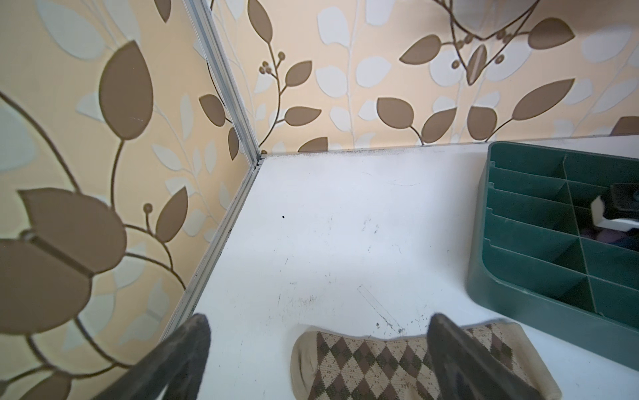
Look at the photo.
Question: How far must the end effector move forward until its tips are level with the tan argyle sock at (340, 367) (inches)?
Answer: 4.3 inches in the pointing direction.

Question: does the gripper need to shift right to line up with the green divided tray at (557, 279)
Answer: yes

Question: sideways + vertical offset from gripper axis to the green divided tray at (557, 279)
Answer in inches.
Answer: The gripper should go 12.8 inches right and 5.4 inches down.

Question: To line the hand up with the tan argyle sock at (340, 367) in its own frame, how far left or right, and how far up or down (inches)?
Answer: The sideways and vertical offset from the gripper's axis to the tan argyle sock at (340, 367) is 1.2 inches right and 9.0 inches down.

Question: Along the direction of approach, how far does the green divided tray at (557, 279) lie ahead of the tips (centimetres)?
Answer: Looks like 15.7 centimetres.

